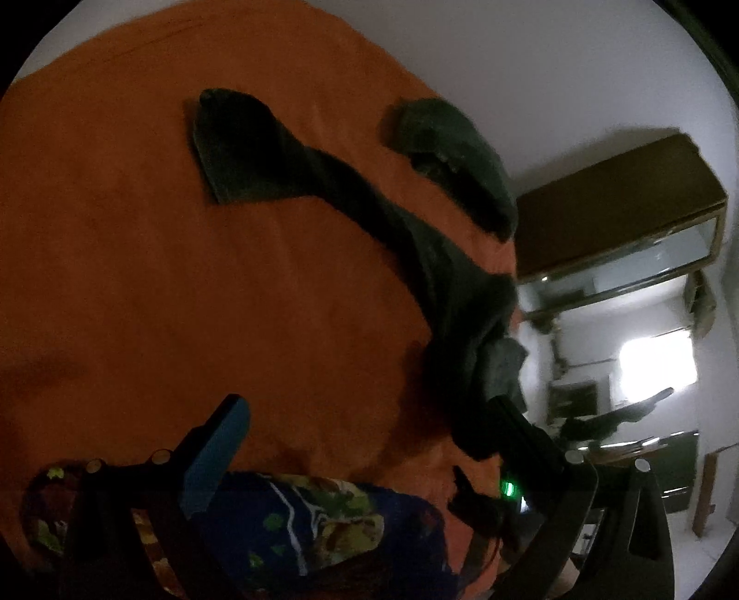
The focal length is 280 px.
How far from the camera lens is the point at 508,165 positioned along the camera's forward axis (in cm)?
136.4

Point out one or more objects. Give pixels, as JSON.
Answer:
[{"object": "orange bedspread", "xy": [162, 277]}, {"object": "long dark garment", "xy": [370, 222]}, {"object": "brown wardrobe", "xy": [614, 208]}]

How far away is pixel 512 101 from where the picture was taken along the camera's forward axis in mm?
1012

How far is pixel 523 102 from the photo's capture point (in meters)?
0.991
